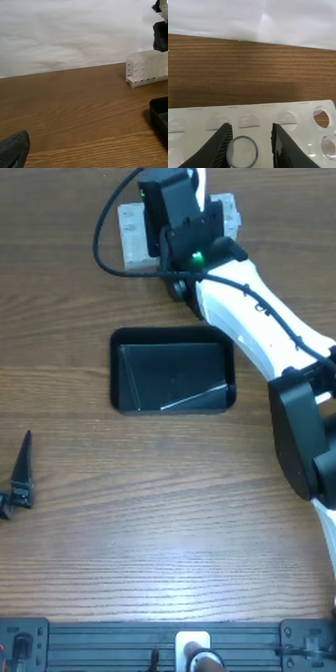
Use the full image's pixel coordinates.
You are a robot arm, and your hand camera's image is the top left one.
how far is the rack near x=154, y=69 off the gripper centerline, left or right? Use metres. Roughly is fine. Probably 0.14 m right.
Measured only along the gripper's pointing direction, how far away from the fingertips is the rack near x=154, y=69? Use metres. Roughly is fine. 0.39 m along the approach axis.
